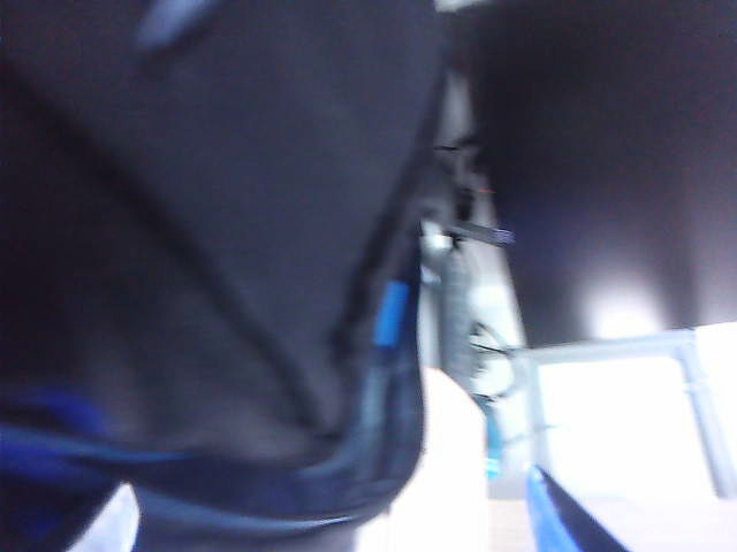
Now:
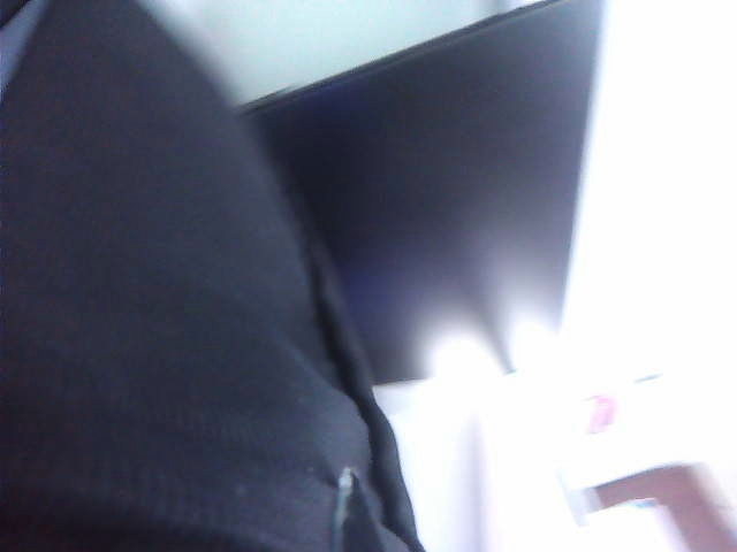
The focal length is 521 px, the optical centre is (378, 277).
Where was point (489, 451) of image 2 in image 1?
[646, 435]
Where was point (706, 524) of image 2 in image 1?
out of view
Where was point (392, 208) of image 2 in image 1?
[613, 149]
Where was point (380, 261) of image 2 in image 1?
[586, 203]
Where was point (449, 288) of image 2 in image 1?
[649, 246]
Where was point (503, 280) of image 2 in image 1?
[710, 249]
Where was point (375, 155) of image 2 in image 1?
[613, 92]
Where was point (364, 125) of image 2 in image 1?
[610, 61]
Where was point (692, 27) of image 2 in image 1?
out of view
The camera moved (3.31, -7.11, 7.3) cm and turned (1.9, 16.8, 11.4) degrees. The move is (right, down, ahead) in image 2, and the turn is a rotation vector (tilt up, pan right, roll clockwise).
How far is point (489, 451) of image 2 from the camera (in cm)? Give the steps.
In image 1: (646, 435)
Lens distortion: small
With the camera's turn undone = (646, 435) rotated by (-1.9, -16.8, -11.4) degrees = (500, 400)
Shift in y = 400 - 451 = -51 px
Pixels from centre = 400 - 277 = 123 px
Depth = (focal length · move down - pixels from centre · move ahead) / shift = (521 · (-7.11) - 123 · 7.3) / (-51) = (-3704.31 - 897.9) / (-51) = -4602.21 / (-51) = 90.2 cm
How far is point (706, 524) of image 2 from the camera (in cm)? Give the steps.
In image 1: out of view, so can't triangulate
Depth by eye ≈ 179.3 cm
